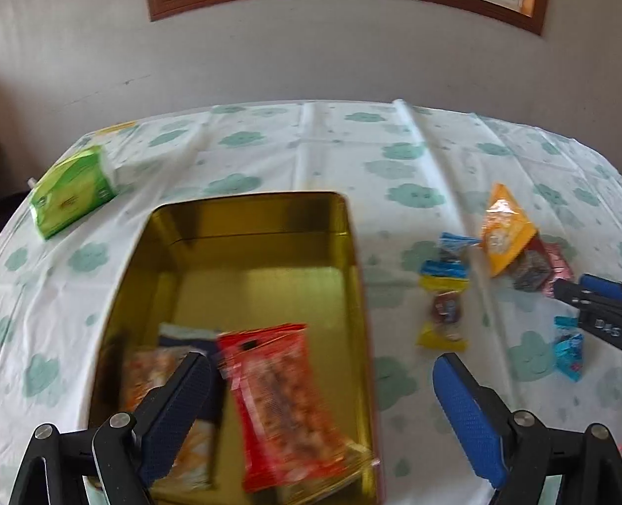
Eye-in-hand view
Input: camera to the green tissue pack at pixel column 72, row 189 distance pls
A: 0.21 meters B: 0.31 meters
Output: B
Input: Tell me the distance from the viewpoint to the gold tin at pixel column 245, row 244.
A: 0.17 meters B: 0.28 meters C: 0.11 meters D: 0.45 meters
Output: B
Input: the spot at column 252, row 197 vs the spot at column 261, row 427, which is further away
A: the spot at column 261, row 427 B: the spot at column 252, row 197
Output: B
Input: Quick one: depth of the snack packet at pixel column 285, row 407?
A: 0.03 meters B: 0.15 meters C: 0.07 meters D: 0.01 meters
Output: B
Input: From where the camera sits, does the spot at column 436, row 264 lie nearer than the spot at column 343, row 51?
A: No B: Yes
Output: B
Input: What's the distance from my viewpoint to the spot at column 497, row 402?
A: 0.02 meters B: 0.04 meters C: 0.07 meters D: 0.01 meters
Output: C
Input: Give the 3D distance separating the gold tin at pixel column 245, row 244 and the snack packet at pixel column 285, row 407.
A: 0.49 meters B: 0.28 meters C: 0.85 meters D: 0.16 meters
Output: D
